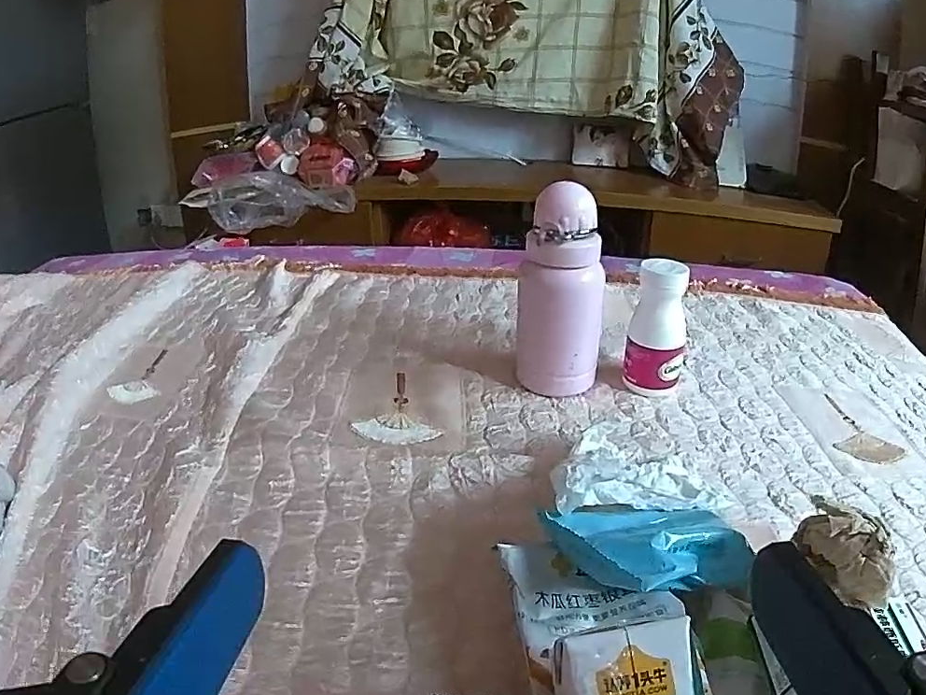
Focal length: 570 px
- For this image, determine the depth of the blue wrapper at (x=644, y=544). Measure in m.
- 0.254 m
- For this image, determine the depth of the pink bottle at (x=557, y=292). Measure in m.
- 0.422 m
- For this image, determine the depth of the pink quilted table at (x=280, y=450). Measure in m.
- 0.398 m
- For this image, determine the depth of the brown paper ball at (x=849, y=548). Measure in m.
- 0.228 m
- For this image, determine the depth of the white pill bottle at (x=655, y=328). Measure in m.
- 0.443 m
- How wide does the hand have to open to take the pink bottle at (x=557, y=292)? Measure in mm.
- 67 mm
